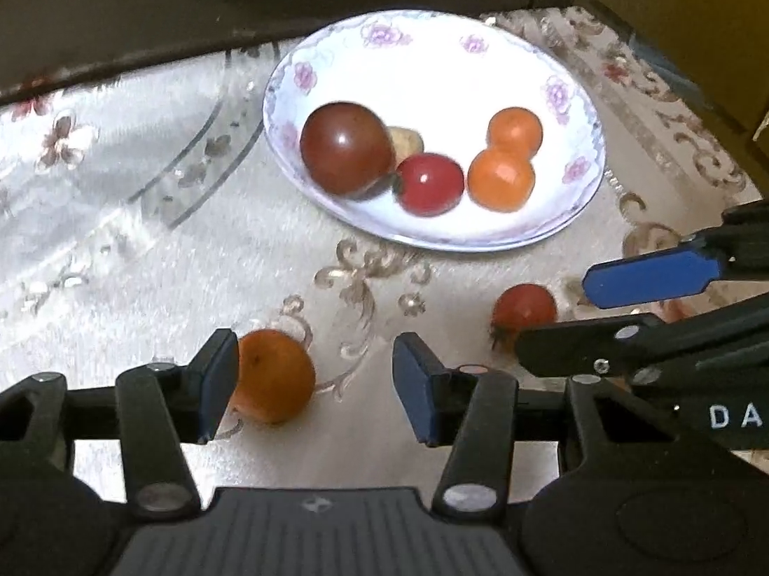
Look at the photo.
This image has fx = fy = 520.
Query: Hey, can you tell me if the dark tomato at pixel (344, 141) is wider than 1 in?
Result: Yes
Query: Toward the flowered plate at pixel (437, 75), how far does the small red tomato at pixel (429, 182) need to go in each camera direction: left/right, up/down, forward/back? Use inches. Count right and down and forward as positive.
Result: (0.9, -2.8, 3.0)
